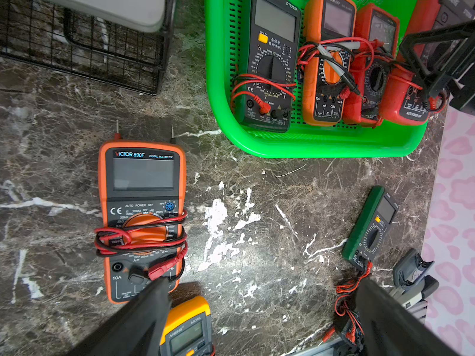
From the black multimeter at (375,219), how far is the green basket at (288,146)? I'd say 31.6 centimetres.
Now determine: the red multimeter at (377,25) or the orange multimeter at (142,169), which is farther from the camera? The red multimeter is further away.
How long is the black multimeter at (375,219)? It measures roughly 16.5 centimetres.
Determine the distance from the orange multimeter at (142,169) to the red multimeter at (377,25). Straight line: 38.5 centimetres.
